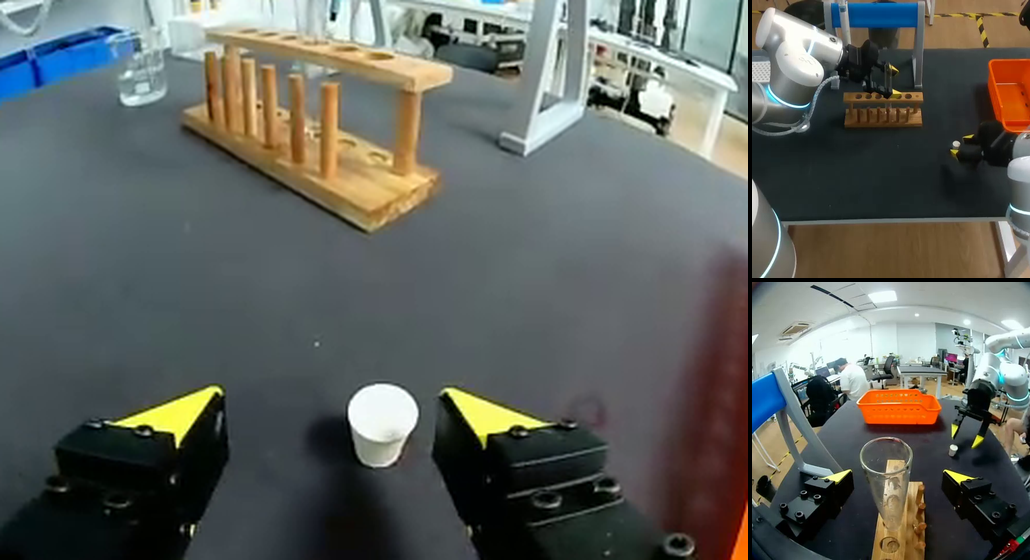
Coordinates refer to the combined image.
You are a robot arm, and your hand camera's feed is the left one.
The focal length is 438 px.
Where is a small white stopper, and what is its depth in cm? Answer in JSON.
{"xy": [383, 422], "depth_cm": 12.3}
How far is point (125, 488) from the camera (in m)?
0.06
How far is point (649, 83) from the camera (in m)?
2.44
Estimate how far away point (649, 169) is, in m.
0.32
